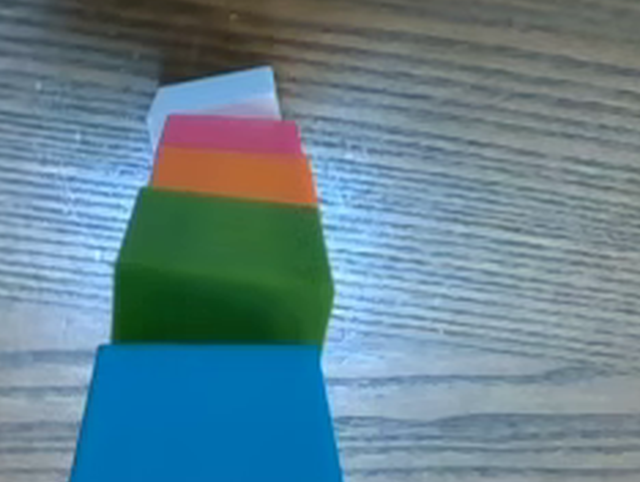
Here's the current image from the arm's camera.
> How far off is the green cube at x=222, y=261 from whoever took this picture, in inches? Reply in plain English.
In camera coordinates, the green cube at x=222, y=261 has a depth of 4.5 in.
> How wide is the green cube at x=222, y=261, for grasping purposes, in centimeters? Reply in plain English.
The breadth of the green cube at x=222, y=261 is about 2.7 cm.
